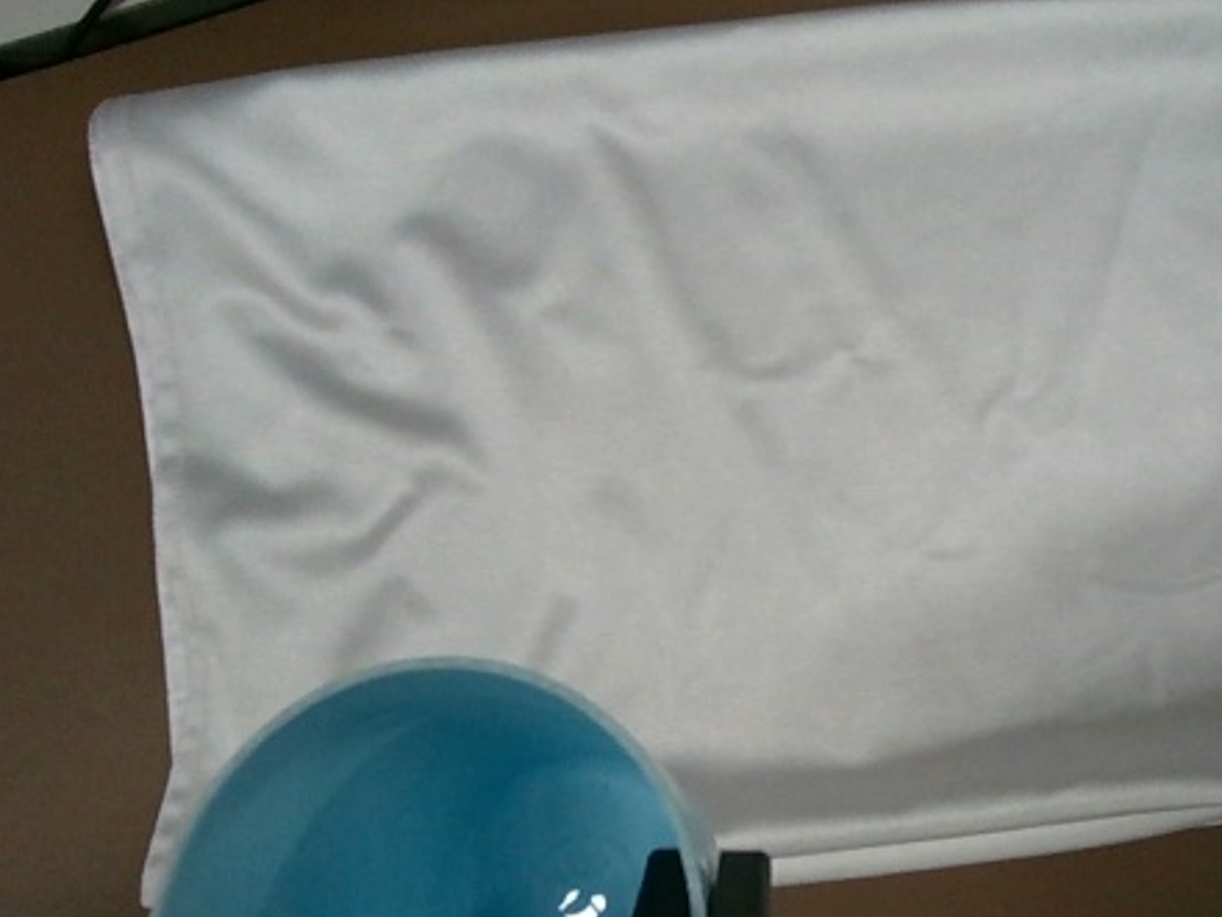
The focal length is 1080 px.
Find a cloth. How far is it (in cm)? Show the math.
Pixel: (1048, 420)
Edges: (868, 12), (933, 863)
Apparent size = sqrt((933 - 868)^2 + (863 - 12)^2) = 853 px
Real size: about 34.8 cm
Depth = focal length * real size / apparent size = 1080 * 34.8 / 853 = 44.1 cm
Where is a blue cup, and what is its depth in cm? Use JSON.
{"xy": [442, 829], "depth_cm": 19.4}
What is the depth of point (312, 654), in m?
0.42
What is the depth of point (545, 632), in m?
0.43
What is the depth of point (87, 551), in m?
0.43
